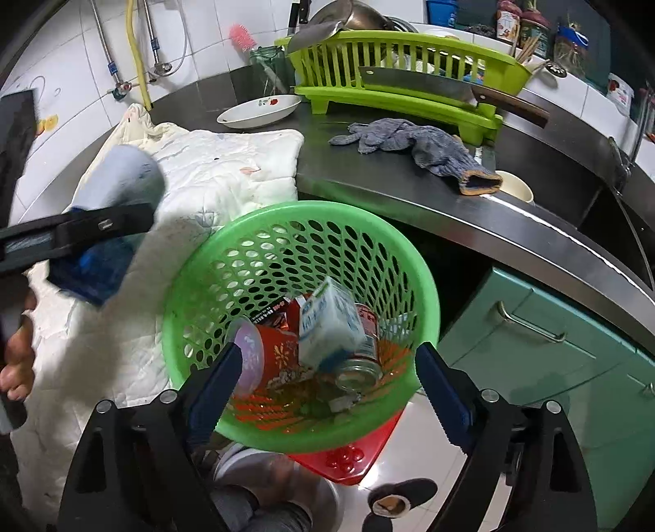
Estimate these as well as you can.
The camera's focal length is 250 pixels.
[INFO] camera-to-surface at (459, 363) distance: 42.8 cm
[INFO] distance the surface at (457, 294) to the surface at (442, 145): 21.5 cm
[INFO] measured depth of the surface at (425, 330): 19.3 cm
[INFO] the surface at (385, 143) depth from viewpoint: 29.5 cm
[INFO] lens-to-surface at (442, 145) distance: 24.8 cm
[INFO] the surface at (463, 255) observed depth: 28.0 cm
[INFO] range to the surface at (457, 294): 34.4 cm
